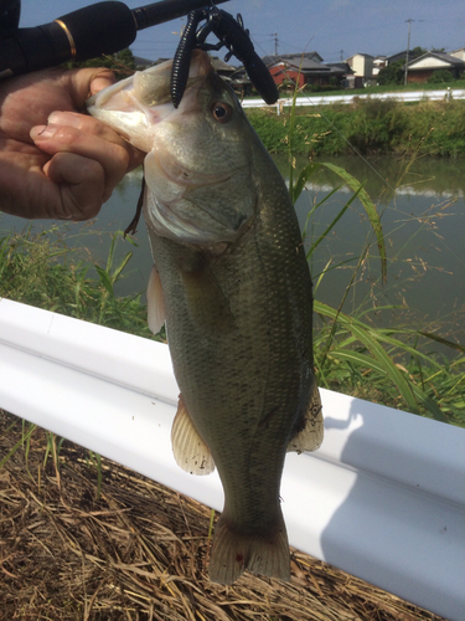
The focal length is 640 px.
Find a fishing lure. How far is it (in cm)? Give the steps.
Pixel: (227, 40)
Edges: (181, 36), (275, 85)
Apparent size = √((275 − 181)² + (85 − 36)²) = 106 px
True size ≈ 6.0 cm
Depth = focal length × true size ÷ apparent size = 640 × 6.0 ÷ 106 = 36.2 cm
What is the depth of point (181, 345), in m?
0.427
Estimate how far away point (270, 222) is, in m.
0.411
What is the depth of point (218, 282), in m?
0.412
